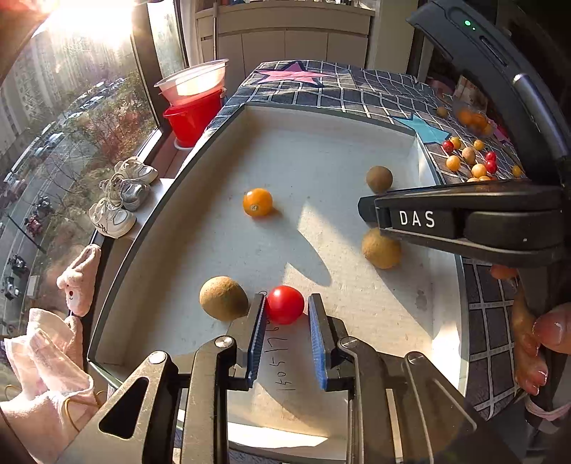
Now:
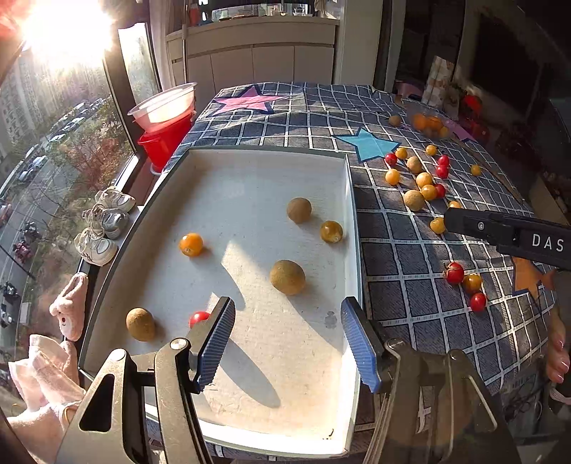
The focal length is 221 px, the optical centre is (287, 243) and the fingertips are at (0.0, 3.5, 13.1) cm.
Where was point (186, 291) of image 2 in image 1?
[251, 259]
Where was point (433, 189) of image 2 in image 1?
[489, 181]
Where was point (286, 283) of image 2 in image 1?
[387, 254]
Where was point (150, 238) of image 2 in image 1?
[195, 197]
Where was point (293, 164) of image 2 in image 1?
[361, 134]
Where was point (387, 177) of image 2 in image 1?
[448, 163]
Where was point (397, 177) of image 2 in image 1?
[457, 164]
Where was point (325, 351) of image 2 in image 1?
[418, 336]
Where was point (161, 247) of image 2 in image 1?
[211, 205]
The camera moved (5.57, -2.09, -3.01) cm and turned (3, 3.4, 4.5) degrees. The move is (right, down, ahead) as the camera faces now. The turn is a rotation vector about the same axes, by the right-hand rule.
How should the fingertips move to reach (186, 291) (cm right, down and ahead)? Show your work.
Match in image 1: (251, 259)
Lens distortion: too large to triangulate
Depth ~ 17.6 cm
Right of the camera ~ -8.9 cm
Down from the camera ~ 4.2 cm
Offset = (right, down, depth) - fingertips = (-8.9, 4.2, 17.6) - (0.0, 3.5, 13.1) = (-8.9, 0.7, 4.5) cm
If I closed now, would that point be between the fingertips? no
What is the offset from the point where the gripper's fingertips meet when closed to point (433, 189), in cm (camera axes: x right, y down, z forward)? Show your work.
Match in image 1: (489, 181)
Lens distortion: too large to triangulate
Depth ~ 24.4 cm
Right of the camera ~ 19.6 cm
Down from the camera ~ -7.4 cm
Offset = (right, down, depth) - fingertips = (19.6, -7.4, 24.4) - (0.0, 3.5, 13.1) = (19.6, -10.9, 11.3) cm
If I closed now, would that point be between the fingertips? no
